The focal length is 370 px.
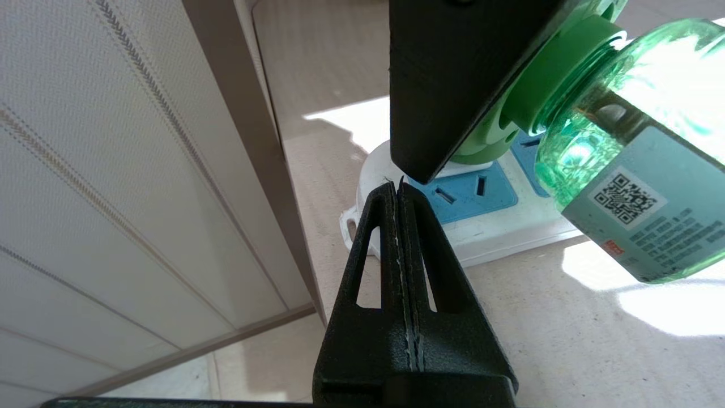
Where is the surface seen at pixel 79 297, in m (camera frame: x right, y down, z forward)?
(-0.413, 0.127, 0.540)

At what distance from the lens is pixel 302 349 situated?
2.783ft

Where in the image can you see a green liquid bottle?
(617,142)

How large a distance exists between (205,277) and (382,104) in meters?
0.507

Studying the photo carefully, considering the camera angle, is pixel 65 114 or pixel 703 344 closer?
pixel 703 344

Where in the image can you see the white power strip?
[498, 226]

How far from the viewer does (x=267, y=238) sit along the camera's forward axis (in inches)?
23.81

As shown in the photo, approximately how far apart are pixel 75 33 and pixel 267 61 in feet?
0.575

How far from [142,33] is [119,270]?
356mm

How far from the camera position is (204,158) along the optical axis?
43.6 centimetres

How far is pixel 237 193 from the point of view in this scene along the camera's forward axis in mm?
501

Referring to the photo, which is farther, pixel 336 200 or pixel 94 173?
pixel 94 173

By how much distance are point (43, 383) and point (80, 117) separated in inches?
24.00

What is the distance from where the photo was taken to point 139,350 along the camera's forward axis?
72.3cm

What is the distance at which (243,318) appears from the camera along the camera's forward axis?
2.575ft

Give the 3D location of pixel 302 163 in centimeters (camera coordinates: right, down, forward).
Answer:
(-3.4, -2.6, 20.7)

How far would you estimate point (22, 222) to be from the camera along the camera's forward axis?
0.411 metres

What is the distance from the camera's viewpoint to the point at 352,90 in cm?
24.0

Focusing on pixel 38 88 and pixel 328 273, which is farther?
pixel 38 88
